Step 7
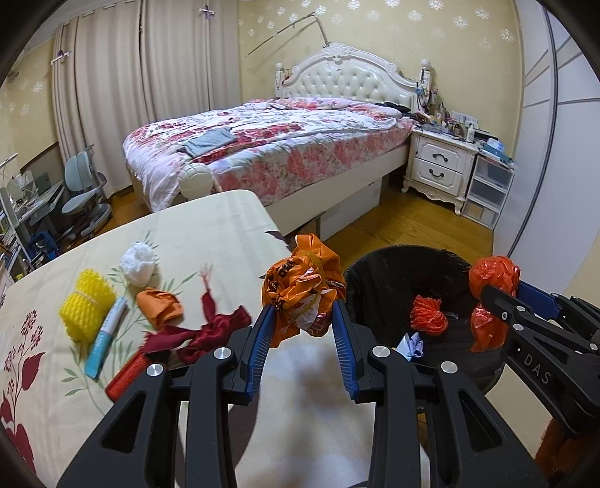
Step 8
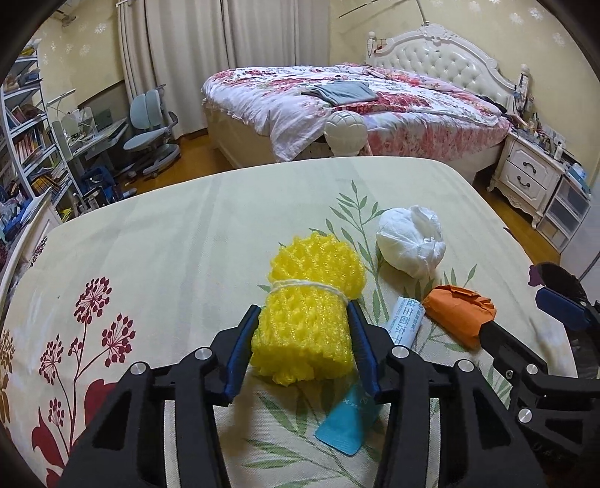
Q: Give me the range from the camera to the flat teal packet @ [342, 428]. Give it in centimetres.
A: Approximately 9 cm.
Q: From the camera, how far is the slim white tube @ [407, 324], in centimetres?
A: About 12 cm from the camera.
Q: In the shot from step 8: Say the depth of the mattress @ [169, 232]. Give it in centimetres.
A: The mattress @ [169, 232] sits about 20 cm away.
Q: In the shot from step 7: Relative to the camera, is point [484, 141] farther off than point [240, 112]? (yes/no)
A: No.
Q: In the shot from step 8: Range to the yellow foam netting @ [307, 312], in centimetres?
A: The camera is 10 cm from the yellow foam netting @ [307, 312].
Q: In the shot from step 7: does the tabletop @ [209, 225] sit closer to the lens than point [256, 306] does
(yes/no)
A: No.
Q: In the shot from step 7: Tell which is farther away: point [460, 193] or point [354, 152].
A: My answer is point [460, 193].
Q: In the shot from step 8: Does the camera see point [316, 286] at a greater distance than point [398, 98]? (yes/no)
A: No.
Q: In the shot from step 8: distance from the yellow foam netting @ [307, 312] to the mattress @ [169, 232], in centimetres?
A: roughly 17 cm
